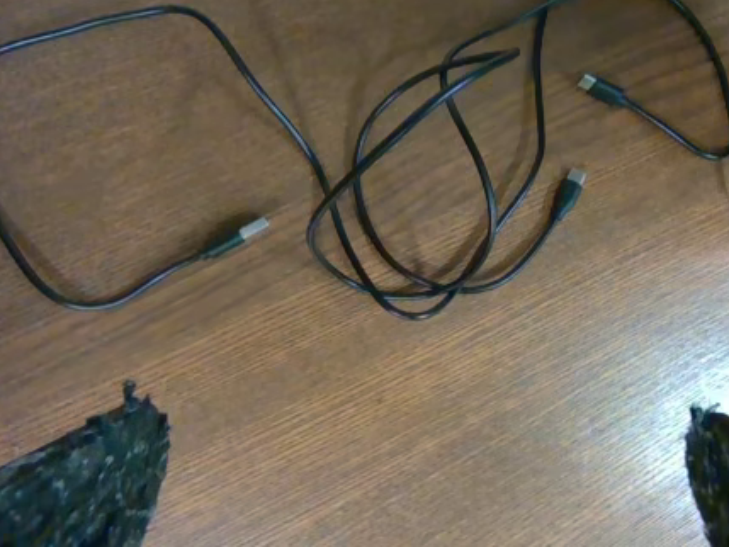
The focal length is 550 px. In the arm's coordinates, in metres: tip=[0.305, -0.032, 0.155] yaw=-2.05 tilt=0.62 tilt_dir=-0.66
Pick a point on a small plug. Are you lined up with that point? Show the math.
Small plug: at (568, 192)
Where the gripper would land if lowered vertically: (390, 367)
Offset right in the picture ≈ 0.087 m
Offset up in the picture ≈ 0.087 m
Picture right, in the arm's axes = (cos(yaw), sin(yaw)) = (cos(-2.05), sin(-2.05)) = (-0.461, -0.887)
Picture up, in the arm's axes = (-sin(yaw), cos(yaw)) = (0.887, -0.461)
Move = offset right × picture right + offset up × picture up = 0.087 × (-0.461, -0.887) + 0.087 × (0.887, -0.461) = (0.037, -0.117) m
Target = tip + move = (0.305, -0.032) + (0.037, -0.117) = (0.342, -0.149) m
Length of the move = √(0.037² + (-0.117)²) = 0.123 m
Lined up (within 0.02 m)? 0.123 ≥ 0.02, so no
